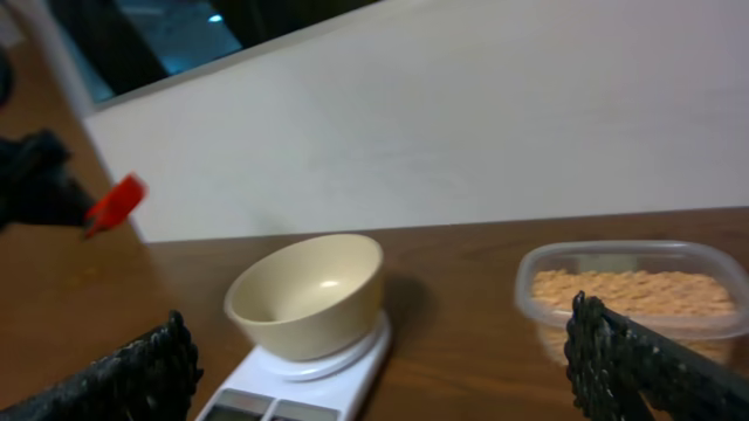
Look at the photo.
<question>If the goal is clearance from the white scale seen at column 276, row 390, is the correct sideways move for the gripper right or left?</question>
<answer>right</answer>
<question>If the robot's other arm moved the bowl seen at column 302, row 302 into line with this gripper, toward which side of the image would it move it?</question>
<answer>right</answer>
<question>To get to the white scale seen at column 276, row 390, does the bowl seen at column 302, row 302 need to travel up or down in the frame?</question>
<answer>down</answer>
<question>Would the fingertips undershoot the level of the bowl seen at column 302, row 302 were the gripper moved 600 mm forward along its axis? Reply YES or NO.</question>
<answer>NO</answer>
<question>After a forward step of 100 mm, would the gripper's fingertips sit beyond the white scale seen at column 276, row 390? Reply YES or NO.</question>
<answer>NO</answer>
